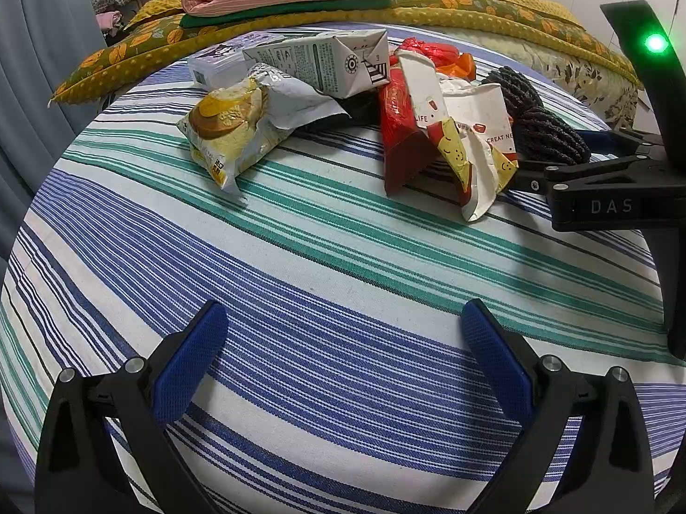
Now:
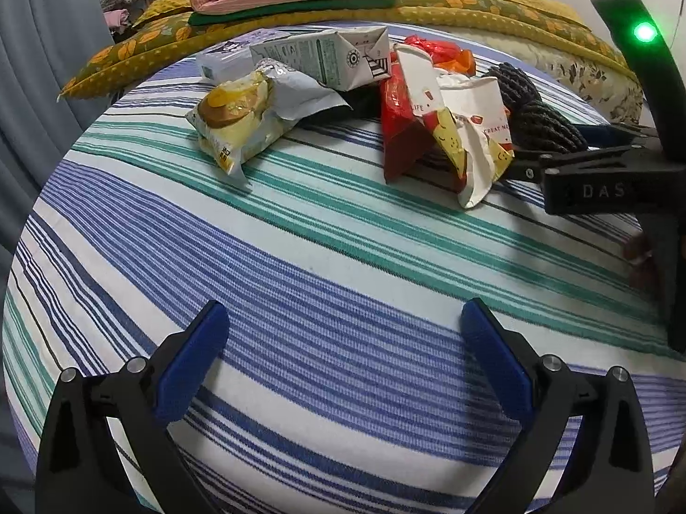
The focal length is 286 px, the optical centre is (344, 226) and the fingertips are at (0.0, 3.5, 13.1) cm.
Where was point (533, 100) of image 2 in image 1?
[535, 106]
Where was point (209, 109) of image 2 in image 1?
[201, 119]
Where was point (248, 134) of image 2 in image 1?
[242, 146]
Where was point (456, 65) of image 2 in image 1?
[456, 70]
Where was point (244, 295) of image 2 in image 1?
[241, 316]
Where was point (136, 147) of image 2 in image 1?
[127, 156]
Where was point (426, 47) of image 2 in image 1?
[425, 51]
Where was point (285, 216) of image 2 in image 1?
[283, 232]
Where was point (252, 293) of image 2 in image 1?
[250, 315]
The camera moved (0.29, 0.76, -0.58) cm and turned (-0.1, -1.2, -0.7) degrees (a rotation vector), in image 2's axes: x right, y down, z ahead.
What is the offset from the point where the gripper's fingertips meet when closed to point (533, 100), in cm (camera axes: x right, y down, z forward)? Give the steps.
In image 1: (535, 106)
Lens distortion: significant, but it mostly cancels in the depth
Without the rotation = (535, 106) rotated by (0.1, 1.2, 0.7) degrees = (545, 106)
Parallax in x = 545 − 533 = 12 px
Pixels from centre = 545 − 344 = 201 px
Depth = (focal length × move right − pixels from centre × move ahead) ÷ parallax = (286 × 0.29 − 201 × (-0.58)) ÷ 12 = (82.94 − (-116.58)) ÷ 12 = 199.52 ÷ 12 = 16.6 cm
Right of the camera ≈ 14.3 cm
Down from the camera ≈ -9.5 cm
From the fingertips = (right, down, depth) − fingertips = (14.3, -9.5, 16.6) − (0.0, 3.5, 13.1) = (14.3, -13.0, 3.5) cm
Between the fingers? no
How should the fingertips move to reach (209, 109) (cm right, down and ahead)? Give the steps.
In image 1: (201, 119)
Lens distortion: too large to triangulate
Estimated depth ≈ 14.8 cm
Right of the camera ≈ -8.1 cm
Down from the camera ≈ -7.1 cm
From the fingertips = (right, down, depth) − fingertips = (-8.1, -7.1, 14.8) − (0.0, 3.5, 13.1) = (-8.1, -10.6, 1.7) cm
Between the fingers? no
